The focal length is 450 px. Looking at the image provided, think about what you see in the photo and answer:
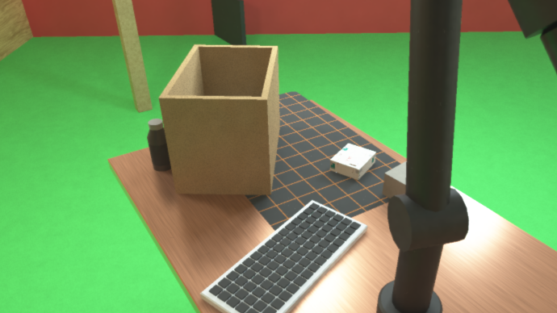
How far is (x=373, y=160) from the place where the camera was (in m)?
1.040

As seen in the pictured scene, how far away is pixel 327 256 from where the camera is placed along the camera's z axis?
0.778 meters

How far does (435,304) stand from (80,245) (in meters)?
1.773

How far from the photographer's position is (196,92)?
42.71 inches

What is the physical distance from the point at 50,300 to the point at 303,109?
49.68 inches

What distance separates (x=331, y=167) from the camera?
40.29 inches

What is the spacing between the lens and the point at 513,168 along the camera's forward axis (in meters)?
2.460

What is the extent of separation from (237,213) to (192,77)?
343mm

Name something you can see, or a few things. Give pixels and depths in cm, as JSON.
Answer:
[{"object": "bottle", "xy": [158, 146], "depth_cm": 100.9}, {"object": "box", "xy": [353, 161], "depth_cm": 100.5}, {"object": "keyboard", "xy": [283, 268], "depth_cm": 75.8}]

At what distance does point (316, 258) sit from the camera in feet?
2.539

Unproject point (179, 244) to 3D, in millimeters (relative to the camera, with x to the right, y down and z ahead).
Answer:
(-179, 161, 839)

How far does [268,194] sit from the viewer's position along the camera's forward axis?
957mm

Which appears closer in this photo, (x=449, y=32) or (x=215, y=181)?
(x=449, y=32)

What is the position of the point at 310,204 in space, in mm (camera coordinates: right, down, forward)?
(64, 96, 905)

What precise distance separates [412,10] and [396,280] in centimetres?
36.9

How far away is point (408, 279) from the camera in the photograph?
61.2 centimetres

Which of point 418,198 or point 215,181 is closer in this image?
point 418,198
